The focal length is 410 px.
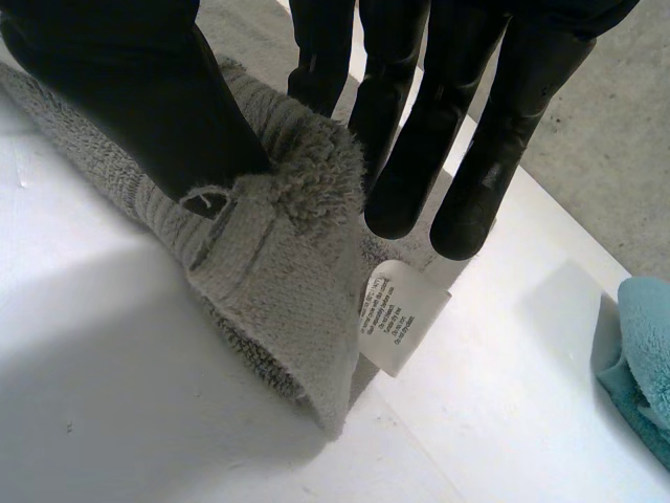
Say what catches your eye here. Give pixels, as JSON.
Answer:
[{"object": "towel", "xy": [284, 253]}, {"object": "white label", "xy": [403, 315]}]

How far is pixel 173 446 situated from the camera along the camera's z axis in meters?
0.127

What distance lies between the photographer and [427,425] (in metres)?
0.185

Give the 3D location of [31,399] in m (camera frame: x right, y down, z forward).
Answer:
(-0.087, 0.044, 0.118)

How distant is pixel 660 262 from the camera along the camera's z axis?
0.552 metres

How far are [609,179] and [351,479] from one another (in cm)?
58.5

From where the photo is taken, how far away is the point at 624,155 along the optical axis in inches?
21.47

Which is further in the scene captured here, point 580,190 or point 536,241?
point 580,190

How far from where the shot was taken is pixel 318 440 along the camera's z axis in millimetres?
153

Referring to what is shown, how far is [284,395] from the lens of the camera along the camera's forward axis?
0.516ft

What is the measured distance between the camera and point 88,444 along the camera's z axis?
11.7cm

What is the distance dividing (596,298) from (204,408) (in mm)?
406

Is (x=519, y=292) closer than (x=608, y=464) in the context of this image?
No

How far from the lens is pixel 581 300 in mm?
379

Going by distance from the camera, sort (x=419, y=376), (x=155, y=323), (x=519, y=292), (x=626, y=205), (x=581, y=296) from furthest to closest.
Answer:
(x=626, y=205), (x=581, y=296), (x=519, y=292), (x=419, y=376), (x=155, y=323)

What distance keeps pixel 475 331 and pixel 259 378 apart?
0.489 ft

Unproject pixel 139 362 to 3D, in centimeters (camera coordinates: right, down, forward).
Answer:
(-6.5, 3.9, 13.9)

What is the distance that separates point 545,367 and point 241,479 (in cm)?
21.8
